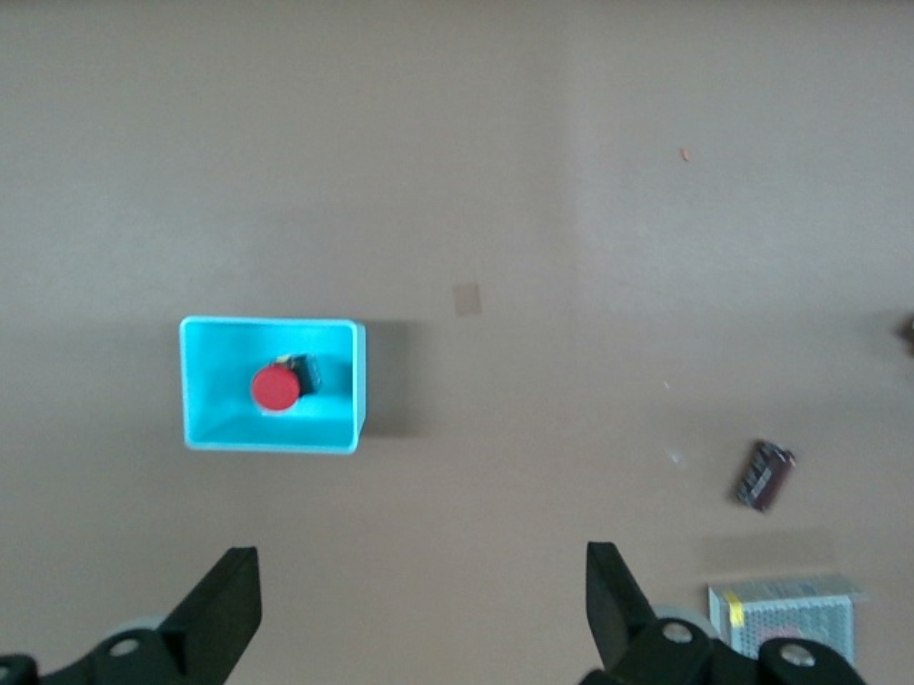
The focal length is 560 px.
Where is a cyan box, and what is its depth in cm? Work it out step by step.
Location: (200, 374)
Opposite edges: (270, 451), (274, 318)
Span in the image = sqrt((274 - 270)^2 + (451 - 318)^2) = 133 px
Real span ≈ 12.2 cm
Depth = focal length * real span / span in the image = 560 * 12.2 / 133 = 51.4 cm
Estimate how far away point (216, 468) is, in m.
0.530
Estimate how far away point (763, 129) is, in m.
0.480
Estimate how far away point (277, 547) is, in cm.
53.9
